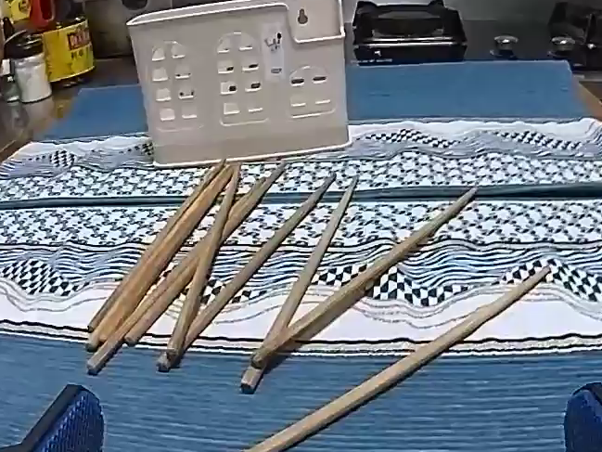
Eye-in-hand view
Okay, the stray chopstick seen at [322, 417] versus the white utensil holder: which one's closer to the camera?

The stray chopstick.

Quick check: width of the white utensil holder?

18.5 cm.

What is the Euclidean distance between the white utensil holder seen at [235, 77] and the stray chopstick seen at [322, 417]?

33.2 cm.

